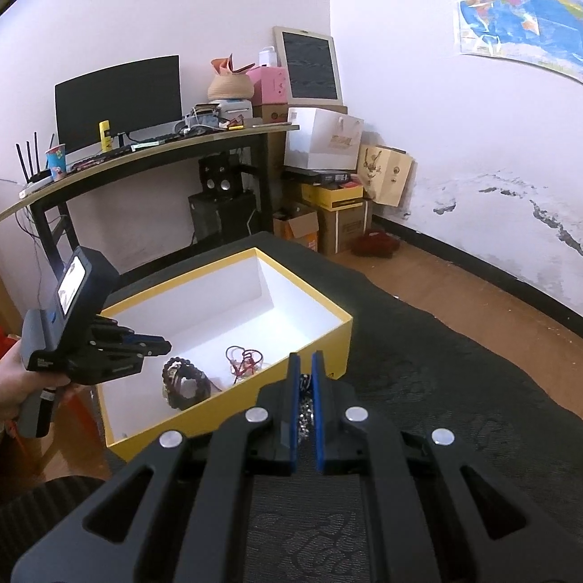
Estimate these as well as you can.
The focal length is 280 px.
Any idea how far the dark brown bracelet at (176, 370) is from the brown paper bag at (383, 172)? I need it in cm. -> 148.4 cm
